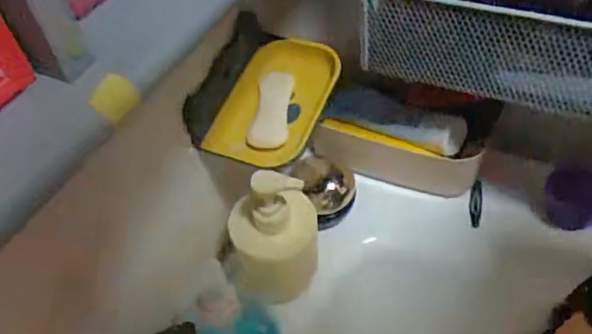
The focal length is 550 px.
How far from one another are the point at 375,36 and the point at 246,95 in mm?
126

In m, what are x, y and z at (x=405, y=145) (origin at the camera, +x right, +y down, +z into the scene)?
(0.114, -0.022, 0.577)

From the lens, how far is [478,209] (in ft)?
1.924

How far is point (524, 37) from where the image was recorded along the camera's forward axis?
1.351 ft

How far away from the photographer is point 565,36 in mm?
401

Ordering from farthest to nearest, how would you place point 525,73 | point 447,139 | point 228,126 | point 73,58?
point 447,139 > point 228,126 > point 525,73 > point 73,58

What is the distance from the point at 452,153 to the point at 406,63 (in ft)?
0.411

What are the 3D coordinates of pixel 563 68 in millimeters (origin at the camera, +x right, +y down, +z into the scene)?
(205, -75, 422)

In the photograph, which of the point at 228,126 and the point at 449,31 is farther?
the point at 228,126

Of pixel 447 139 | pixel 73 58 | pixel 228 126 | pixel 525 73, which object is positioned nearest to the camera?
pixel 73 58

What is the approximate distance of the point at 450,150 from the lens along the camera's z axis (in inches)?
22.07

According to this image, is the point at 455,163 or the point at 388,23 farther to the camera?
the point at 455,163

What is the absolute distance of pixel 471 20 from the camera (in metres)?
0.423

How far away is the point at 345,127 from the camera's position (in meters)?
0.619

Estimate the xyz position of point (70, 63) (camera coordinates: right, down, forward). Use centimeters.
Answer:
(-9.5, -4.3, 23.4)

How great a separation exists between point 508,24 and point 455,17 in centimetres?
4.0

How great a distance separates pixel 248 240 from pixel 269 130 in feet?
0.323

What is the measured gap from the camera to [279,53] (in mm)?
506

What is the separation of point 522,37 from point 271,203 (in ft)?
0.778

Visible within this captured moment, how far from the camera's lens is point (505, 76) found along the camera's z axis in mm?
446

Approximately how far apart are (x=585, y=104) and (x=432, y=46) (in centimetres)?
12.8

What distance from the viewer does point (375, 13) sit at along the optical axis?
1.515ft

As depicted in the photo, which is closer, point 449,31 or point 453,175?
point 449,31
